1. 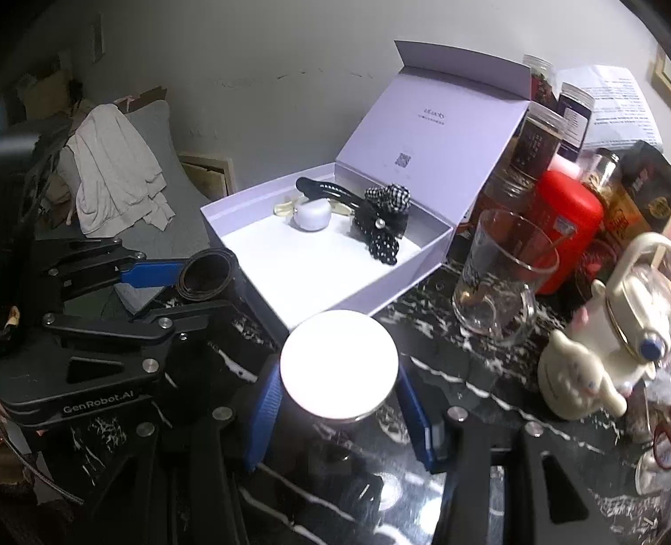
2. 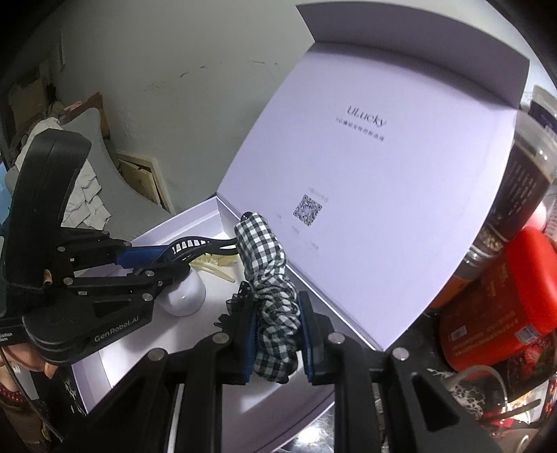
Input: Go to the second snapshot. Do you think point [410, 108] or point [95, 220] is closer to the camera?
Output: Point [410, 108].
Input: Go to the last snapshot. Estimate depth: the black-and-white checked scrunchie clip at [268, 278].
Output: Its depth is about 10.5cm.
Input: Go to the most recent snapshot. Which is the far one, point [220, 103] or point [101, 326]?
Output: It's point [220, 103].
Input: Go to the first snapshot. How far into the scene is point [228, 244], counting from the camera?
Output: 34.9cm or so.
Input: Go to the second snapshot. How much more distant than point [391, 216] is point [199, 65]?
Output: 18.5cm more distance.
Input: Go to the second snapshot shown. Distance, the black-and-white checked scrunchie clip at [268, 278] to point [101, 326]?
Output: Roughly 9.2cm.
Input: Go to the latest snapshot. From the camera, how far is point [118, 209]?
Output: 64.1cm or so.
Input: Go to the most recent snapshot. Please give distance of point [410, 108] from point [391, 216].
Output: The distance is about 8.8cm.
